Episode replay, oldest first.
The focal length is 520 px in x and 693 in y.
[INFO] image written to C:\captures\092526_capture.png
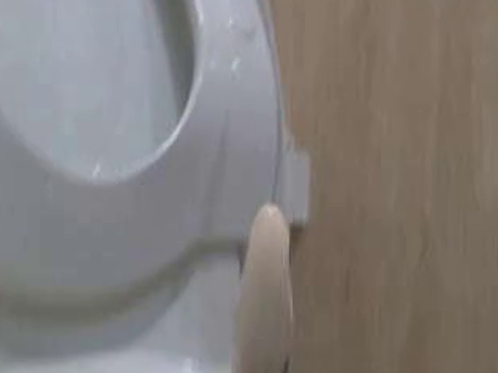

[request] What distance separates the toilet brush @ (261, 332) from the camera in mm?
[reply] 181
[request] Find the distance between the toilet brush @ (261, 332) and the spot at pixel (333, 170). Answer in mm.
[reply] 707
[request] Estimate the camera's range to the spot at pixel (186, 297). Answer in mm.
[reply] 419
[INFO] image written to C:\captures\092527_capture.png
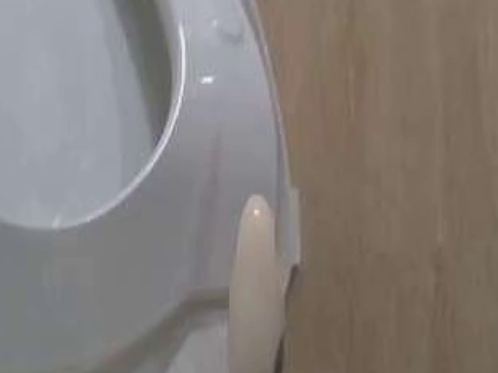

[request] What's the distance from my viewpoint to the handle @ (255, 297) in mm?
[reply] 180
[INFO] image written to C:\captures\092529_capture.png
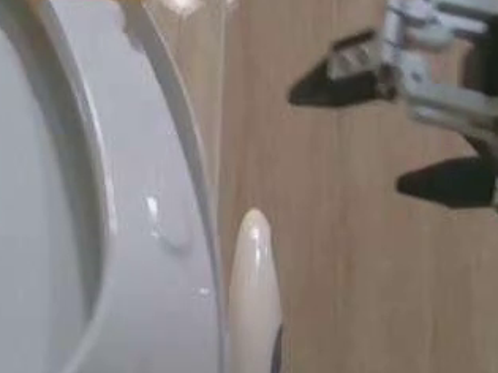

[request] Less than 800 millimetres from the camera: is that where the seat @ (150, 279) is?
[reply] Yes.
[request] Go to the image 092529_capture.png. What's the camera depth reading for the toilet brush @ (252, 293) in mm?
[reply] 186
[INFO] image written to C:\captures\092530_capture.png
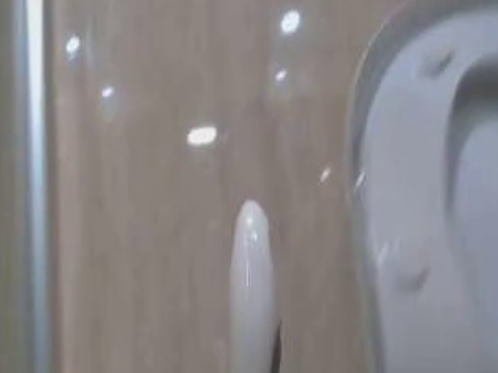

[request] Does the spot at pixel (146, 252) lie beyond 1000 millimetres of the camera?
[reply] No.
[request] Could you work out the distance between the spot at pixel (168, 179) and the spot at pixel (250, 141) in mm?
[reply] 140
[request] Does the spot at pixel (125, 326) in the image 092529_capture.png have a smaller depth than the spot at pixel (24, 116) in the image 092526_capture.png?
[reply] Yes.
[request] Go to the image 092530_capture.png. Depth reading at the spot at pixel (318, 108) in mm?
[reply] 859
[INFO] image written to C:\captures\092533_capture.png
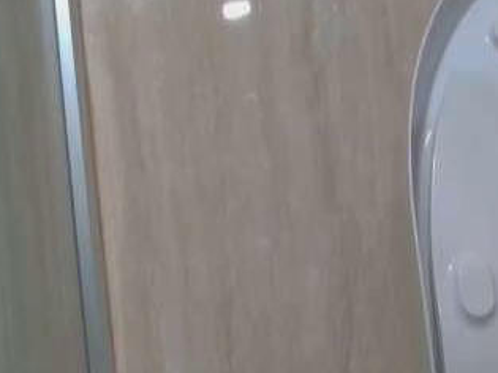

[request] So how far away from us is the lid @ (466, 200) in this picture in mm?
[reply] 467
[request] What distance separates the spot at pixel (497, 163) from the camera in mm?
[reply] 476
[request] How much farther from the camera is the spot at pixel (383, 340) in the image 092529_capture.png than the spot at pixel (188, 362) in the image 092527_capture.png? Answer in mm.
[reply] 320
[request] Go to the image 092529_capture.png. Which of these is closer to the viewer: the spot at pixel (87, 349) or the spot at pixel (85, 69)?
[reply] spot at pixel (87, 349)
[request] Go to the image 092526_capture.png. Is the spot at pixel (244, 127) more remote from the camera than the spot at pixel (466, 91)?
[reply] No.
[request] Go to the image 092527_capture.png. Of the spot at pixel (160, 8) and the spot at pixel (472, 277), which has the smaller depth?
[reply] spot at pixel (160, 8)
